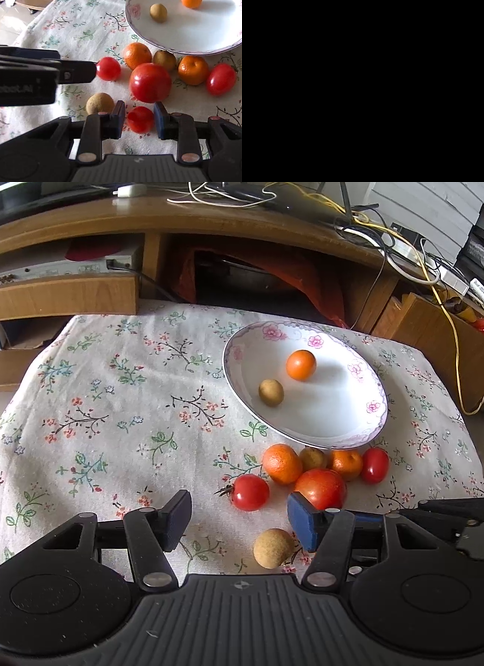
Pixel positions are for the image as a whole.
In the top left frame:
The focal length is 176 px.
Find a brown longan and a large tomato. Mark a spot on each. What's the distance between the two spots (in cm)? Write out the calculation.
Brown longan: pixel (158, 13), depth ≈ 23.3 cm
Large tomato: pixel (150, 81), depth ≈ 16.3 cm
Offset across the image ≈ 8.8 cm
Depth offset = 23.3 - 16.3 = 7.0 cm
Straight-line distance = √(offset across the image² + depth offset²) = √(8.8² + 7.0²) = 11.2 cm
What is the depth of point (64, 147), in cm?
7.0
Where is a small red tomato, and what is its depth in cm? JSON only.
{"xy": [140, 119], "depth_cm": 15.6}
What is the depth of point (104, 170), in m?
0.05
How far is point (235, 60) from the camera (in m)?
0.19
